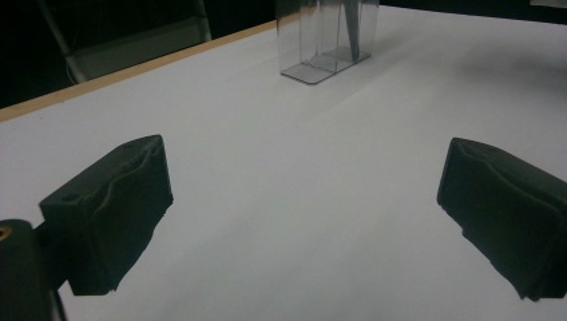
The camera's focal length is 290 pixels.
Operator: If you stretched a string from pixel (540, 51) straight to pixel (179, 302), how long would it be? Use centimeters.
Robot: 52 cm.
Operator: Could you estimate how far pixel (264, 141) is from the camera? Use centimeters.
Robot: 27 cm.
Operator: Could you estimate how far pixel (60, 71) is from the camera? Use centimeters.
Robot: 140 cm.
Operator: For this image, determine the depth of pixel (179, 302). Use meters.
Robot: 0.15 m.
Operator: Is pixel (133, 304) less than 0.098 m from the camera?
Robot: No.
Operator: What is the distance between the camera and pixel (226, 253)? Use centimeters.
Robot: 18 cm.
